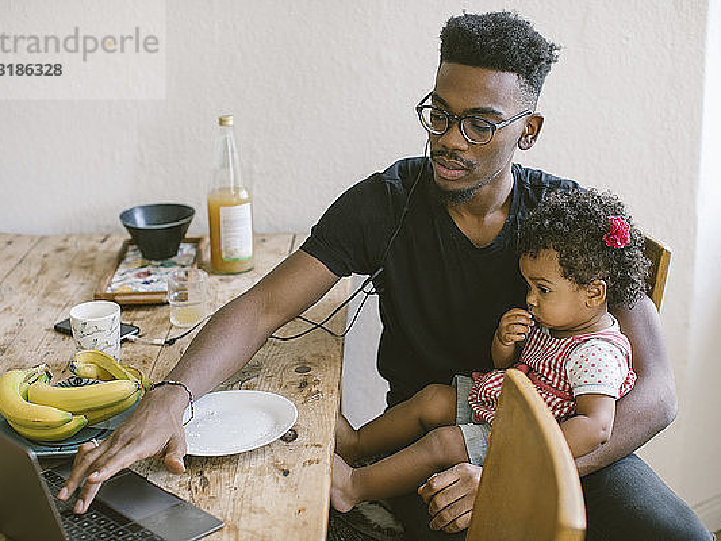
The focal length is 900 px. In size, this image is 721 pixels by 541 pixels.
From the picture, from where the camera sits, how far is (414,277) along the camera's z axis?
171 centimetres

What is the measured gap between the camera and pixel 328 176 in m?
2.23

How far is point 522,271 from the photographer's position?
158 centimetres

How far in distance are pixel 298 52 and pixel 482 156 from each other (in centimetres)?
75

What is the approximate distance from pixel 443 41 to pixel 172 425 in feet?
2.84

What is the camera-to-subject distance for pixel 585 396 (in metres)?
1.47

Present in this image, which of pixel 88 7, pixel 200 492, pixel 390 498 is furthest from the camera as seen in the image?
pixel 88 7

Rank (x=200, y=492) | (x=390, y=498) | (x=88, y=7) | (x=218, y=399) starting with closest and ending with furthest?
1. (x=200, y=492)
2. (x=218, y=399)
3. (x=390, y=498)
4. (x=88, y=7)

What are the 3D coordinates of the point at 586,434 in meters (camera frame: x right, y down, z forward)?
(0.36, 0.26, 1.43)

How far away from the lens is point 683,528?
1.37m

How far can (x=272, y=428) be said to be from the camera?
50.6 inches

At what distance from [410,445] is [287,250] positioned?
2.27 feet

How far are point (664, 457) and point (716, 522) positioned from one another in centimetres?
26

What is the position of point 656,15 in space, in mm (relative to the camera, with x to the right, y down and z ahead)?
(705, -607, 2127)

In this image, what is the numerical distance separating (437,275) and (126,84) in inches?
38.1

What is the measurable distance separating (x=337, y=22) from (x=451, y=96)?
0.68m

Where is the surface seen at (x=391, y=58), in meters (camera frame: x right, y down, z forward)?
(0.08, -0.51, 2.16)

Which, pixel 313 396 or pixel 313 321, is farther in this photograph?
pixel 313 321

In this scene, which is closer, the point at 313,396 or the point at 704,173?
the point at 313,396

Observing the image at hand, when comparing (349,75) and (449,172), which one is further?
(349,75)

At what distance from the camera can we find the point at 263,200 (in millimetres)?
2256

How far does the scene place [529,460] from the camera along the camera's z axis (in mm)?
929

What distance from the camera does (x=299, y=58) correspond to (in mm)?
2165
